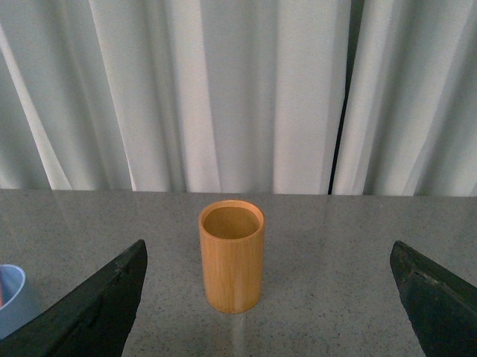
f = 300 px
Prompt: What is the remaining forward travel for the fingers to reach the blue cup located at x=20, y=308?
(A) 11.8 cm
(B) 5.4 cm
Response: A

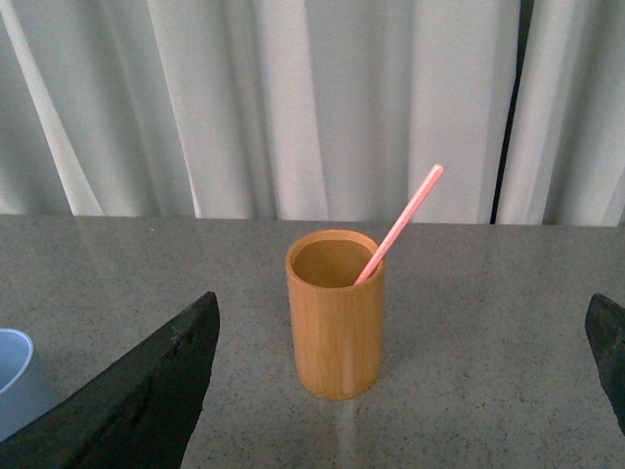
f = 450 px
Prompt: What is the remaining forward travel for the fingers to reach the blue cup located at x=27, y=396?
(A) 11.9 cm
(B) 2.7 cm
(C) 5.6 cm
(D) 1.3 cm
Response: A

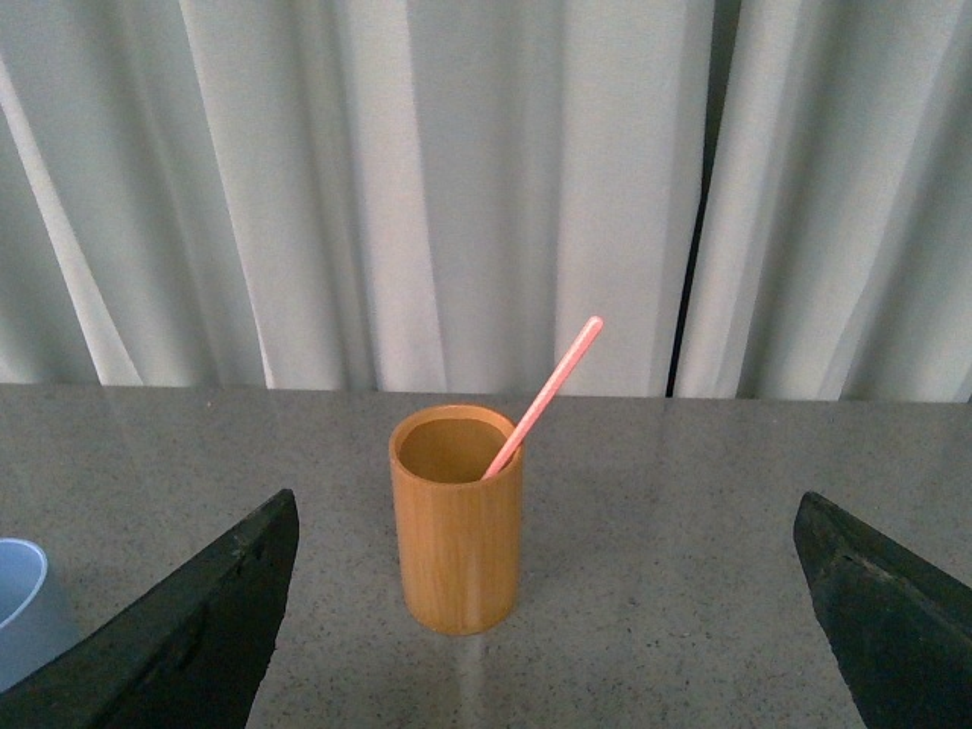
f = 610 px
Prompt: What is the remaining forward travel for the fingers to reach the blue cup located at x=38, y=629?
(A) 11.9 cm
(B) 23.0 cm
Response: A

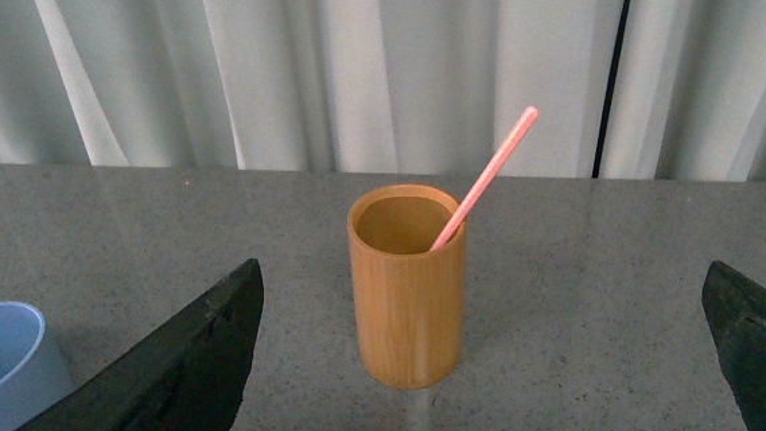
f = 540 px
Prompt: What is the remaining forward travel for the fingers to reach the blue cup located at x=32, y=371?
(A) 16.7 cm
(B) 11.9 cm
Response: B

